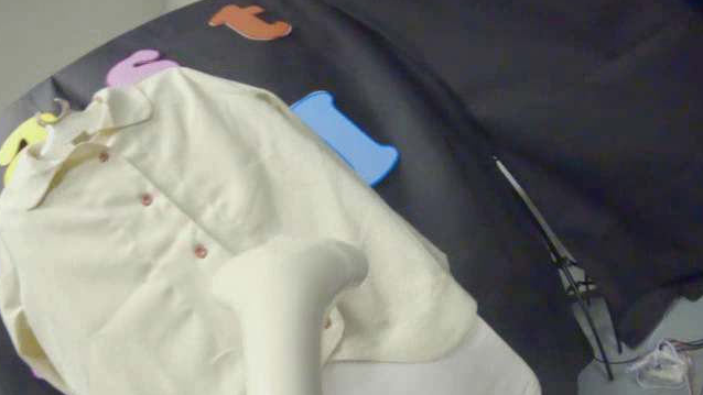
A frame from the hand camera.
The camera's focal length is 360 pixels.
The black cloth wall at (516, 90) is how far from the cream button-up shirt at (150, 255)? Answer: 36 in
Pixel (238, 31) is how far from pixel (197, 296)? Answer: 40 in
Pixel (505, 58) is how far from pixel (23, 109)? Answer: 52 in
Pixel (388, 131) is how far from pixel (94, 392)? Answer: 33 in
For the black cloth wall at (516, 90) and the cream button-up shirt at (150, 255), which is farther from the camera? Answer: the black cloth wall
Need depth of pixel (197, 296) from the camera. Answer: 12 in
